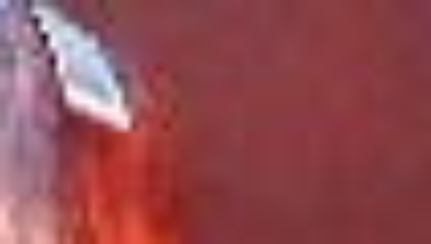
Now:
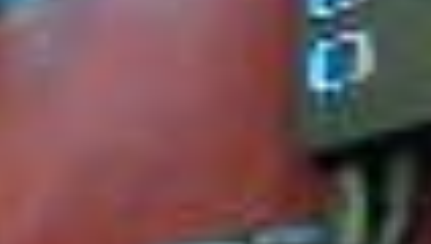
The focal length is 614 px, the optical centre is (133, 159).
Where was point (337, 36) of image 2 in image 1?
out of view
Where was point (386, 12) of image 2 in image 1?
out of view
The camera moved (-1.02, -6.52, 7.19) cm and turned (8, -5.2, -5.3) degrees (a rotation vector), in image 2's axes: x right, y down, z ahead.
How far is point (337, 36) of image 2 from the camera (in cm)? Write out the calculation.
Match in image 1: out of view, so can't triangulate
Estimated depth ≈ 10.5 cm
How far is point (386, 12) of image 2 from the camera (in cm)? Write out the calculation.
Match in image 1: out of view, so can't triangulate
Estimated depth ≈ 10.0 cm
